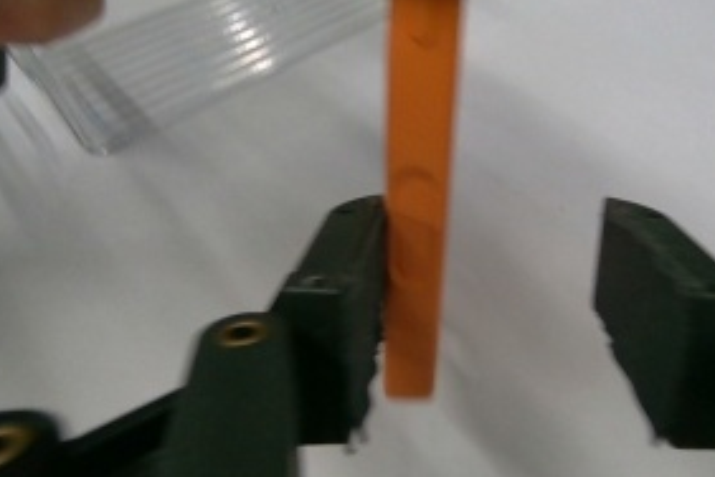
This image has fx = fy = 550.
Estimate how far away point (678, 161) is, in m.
0.242
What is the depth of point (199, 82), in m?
0.277
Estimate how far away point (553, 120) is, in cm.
25.9
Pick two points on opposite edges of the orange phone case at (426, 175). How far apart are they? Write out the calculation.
Actual size: about 1.1 cm
Edges: (388, 174), (449, 177)
Size in pixels = sqrt((449 - 388)^2 + (177 - 174)^2) = 61 px
